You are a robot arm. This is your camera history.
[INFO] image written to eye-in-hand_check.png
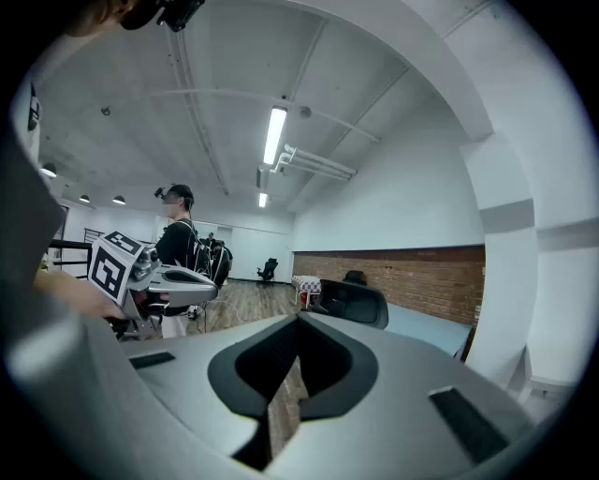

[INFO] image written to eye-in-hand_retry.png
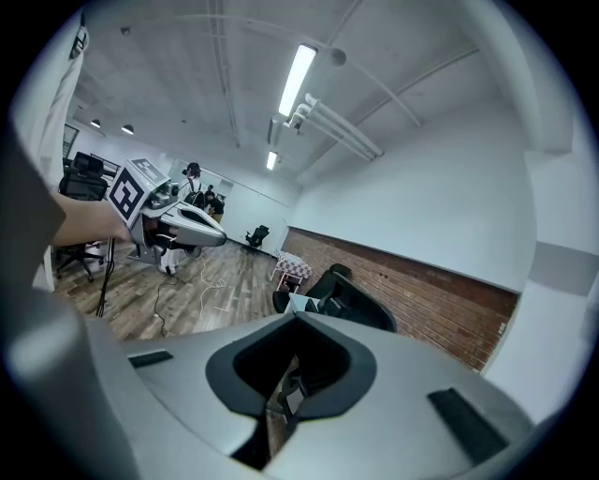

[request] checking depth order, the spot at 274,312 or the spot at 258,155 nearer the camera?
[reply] spot at 274,312
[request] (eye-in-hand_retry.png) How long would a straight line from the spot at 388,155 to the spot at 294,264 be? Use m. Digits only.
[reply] 2.09
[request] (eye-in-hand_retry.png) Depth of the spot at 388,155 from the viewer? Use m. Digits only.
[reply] 1.46
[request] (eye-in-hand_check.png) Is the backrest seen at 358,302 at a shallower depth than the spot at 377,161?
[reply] yes
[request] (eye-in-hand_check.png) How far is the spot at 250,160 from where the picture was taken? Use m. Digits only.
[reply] 2.87
